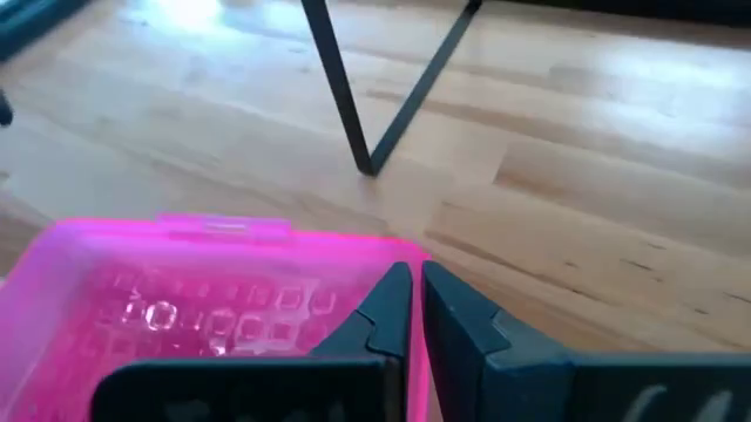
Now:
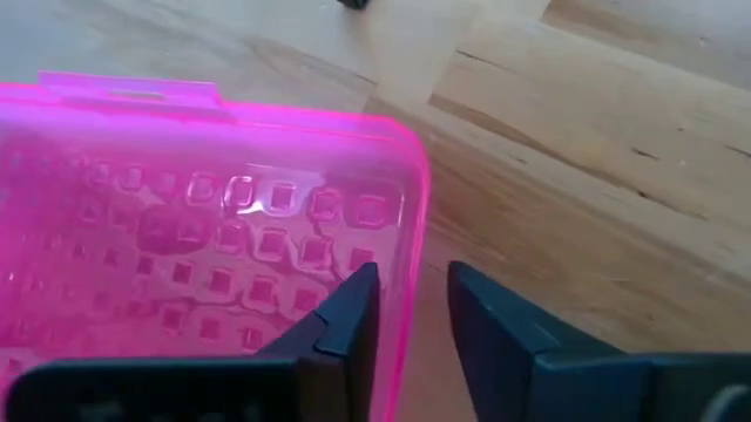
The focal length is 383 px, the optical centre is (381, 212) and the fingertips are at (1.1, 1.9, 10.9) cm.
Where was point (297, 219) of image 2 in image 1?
[331, 317]
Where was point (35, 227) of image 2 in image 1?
[113, 332]
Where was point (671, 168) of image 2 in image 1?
[590, 273]
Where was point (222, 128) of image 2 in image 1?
[284, 251]
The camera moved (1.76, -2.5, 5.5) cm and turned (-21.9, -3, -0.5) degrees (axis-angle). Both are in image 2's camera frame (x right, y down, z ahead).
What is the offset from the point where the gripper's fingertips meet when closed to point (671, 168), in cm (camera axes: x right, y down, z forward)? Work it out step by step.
Match in image 1: (590, 273)
Lens distortion: small
With the camera's turn undone = (590, 273) rotated by (21.9, 3, 0.5) degrees = (620, 126)
Shift in x = 620 - 671 = -51 px
Pixels from centre = 620 - 381 = 239 px
Depth = (focal length * move right - pixels from centre * move ahead) / shift = (383 * 1.76 - 239 * 5.5) / (-51) = (674.08 - 1314.5) / (-51) = -640.42 / (-51) = 12.6 cm
Right of the camera ≈ 9.7 cm
Down from the camera ≈ -1.5 cm
Offset = (right, down, depth) - fingertips = (9.7, -1.5, 12.6) - (1.1, 1.9, 10.9) = (8.6, -3.4, 1.7) cm
Is that point where the fingertips would close? no
